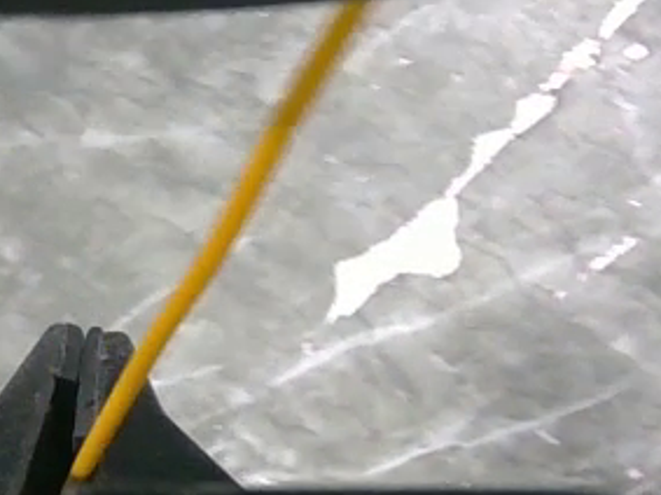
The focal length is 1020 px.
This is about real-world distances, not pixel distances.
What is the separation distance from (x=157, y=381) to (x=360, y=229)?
63 mm

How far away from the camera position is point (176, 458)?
9.2cm

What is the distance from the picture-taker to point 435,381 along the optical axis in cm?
23.8

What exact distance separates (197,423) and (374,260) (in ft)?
0.192

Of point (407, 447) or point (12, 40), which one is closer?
point (407, 447)

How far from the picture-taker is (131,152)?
0.892 feet

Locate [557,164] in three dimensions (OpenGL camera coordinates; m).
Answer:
(0.050, 0.019, -0.245)

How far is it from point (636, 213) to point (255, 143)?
0.297 feet

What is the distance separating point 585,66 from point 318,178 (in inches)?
2.61

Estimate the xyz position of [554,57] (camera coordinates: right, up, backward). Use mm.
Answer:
(51, 45, -252)

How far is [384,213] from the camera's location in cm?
25.1

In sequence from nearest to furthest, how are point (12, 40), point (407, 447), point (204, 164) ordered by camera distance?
1. point (407, 447)
2. point (204, 164)
3. point (12, 40)

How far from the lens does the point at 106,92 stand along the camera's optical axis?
0.915ft

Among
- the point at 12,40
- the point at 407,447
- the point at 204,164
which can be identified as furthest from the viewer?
the point at 12,40

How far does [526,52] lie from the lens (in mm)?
254

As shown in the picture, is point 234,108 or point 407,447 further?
point 234,108

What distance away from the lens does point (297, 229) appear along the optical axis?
0.255m

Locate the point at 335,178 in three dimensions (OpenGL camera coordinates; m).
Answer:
(0.000, 0.017, -0.257)

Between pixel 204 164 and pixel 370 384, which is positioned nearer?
pixel 370 384

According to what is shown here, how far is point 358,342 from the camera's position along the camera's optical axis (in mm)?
245

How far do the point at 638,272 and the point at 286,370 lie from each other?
8.1 cm

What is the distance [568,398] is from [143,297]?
0.341ft

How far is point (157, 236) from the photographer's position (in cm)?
26.3
